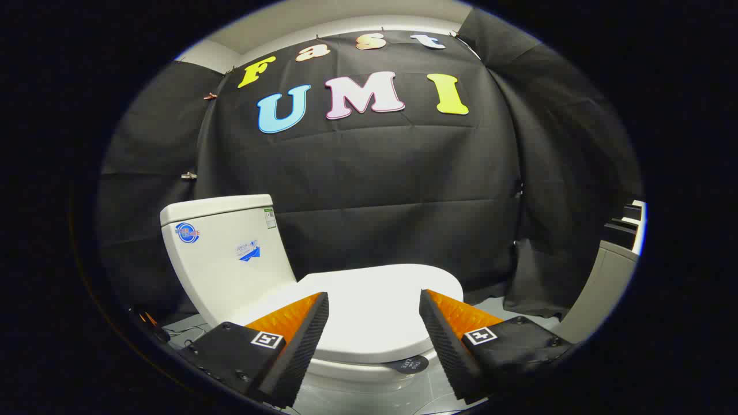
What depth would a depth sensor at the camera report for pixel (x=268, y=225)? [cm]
44.8 centimetres
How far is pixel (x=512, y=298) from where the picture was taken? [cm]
65.7 centimetres
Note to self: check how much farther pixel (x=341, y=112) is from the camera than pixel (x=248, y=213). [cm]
34.4 centimetres
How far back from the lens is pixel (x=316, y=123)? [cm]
74.3 centimetres
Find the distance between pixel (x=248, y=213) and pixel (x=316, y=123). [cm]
59.9 centimetres
